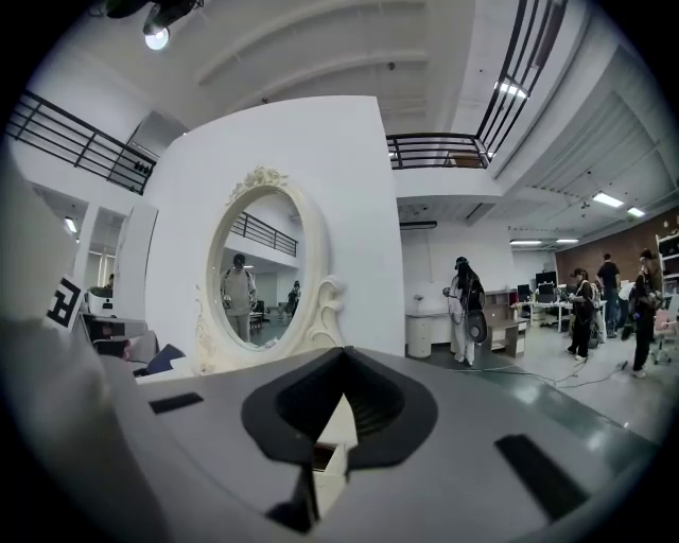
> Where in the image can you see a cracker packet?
Cracker packet not visible
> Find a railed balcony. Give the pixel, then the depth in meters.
(x=439, y=147), 2.08m
